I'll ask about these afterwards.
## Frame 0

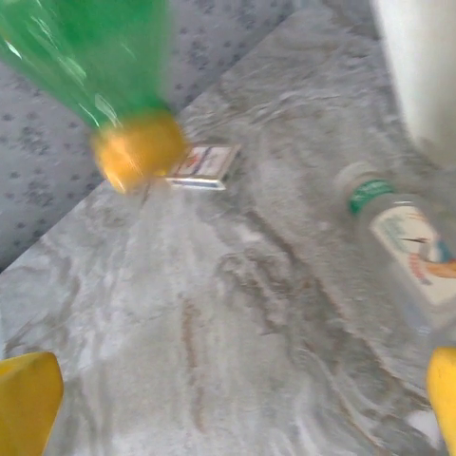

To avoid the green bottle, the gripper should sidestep right.
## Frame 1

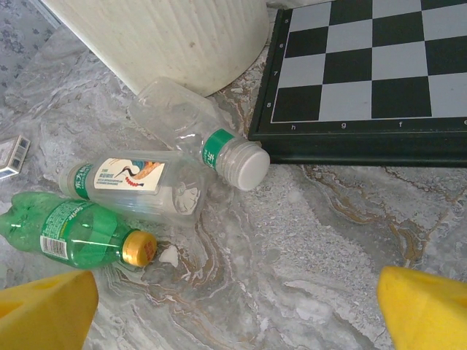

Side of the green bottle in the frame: left.
